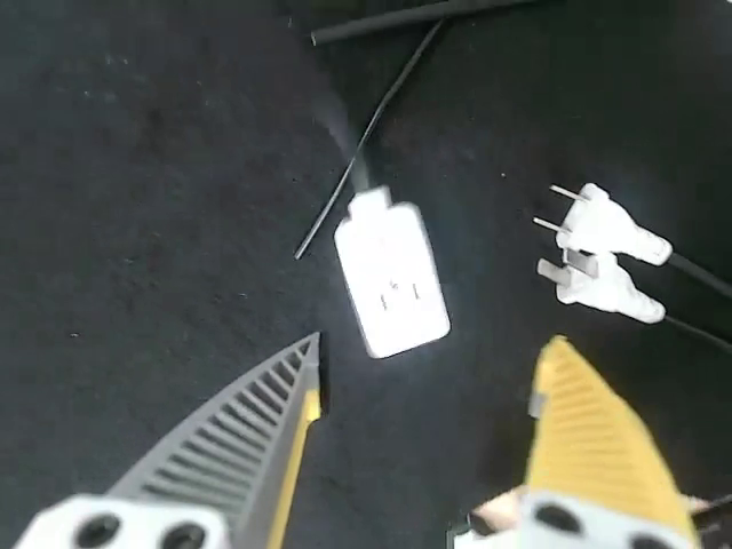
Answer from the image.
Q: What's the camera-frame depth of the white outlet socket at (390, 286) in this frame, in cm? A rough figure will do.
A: ~19 centimetres.
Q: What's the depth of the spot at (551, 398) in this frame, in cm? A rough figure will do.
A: ~10 centimetres.
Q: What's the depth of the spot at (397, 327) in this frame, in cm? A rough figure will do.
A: ~19 centimetres.
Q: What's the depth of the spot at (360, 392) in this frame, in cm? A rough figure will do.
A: ~23 centimetres.
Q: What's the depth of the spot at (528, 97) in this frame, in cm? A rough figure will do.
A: ~18 centimetres.
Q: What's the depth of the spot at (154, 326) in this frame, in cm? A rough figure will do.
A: ~22 centimetres.
